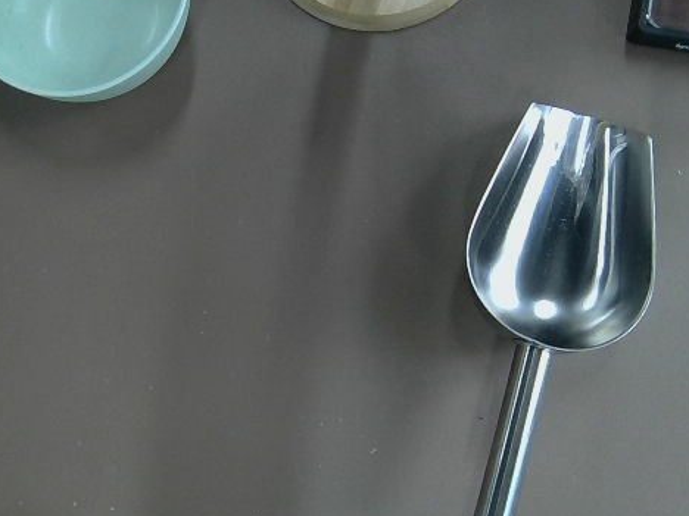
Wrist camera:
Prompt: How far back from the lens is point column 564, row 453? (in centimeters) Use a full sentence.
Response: Point column 564, row 453 lies at roughly 39.2 cm from the camera.

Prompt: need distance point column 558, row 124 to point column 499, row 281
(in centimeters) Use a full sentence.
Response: In the real scene, point column 558, row 124 and point column 499, row 281 are separated by 10.1 cm, point to point.

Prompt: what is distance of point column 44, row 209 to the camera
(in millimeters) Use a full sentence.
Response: In this image, the depth of point column 44, row 209 is roughly 409 mm.

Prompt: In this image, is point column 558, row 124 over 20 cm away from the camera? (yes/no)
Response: Yes.

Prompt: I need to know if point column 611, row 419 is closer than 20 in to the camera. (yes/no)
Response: Yes.

